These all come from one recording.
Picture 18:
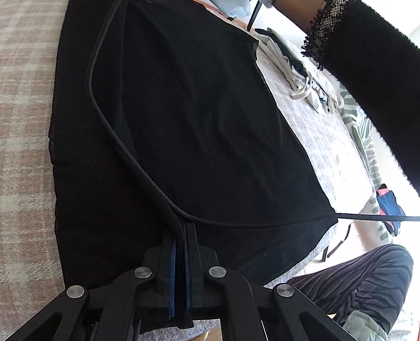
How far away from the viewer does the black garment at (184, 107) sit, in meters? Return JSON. {"value_m": 0.19}
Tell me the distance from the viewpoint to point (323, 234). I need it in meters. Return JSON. {"value_m": 0.25}
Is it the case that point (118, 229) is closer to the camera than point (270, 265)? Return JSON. {"value": true}
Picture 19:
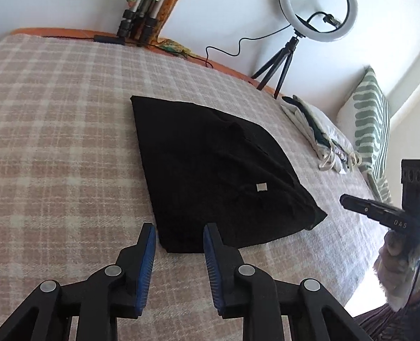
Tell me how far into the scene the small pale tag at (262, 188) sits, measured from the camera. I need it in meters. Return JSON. {"value_m": 0.28}
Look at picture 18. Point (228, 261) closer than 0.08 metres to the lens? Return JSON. {"value": false}
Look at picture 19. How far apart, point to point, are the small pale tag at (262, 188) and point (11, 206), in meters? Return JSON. {"value_m": 0.27}
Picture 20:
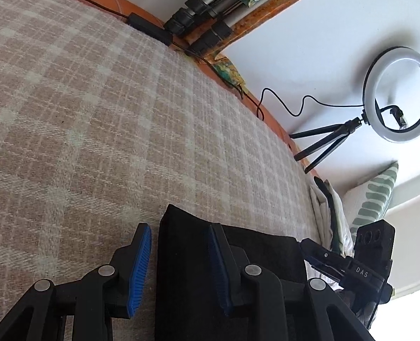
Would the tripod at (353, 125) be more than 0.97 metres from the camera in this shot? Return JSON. {"value": false}
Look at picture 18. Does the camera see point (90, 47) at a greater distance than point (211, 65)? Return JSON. {"value": false}
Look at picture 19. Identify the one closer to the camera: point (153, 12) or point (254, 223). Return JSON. {"value": "point (254, 223)"}
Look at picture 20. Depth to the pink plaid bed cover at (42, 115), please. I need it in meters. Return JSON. {"value_m": 0.10}
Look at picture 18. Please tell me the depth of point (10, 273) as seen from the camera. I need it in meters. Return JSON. {"value_m": 0.07}
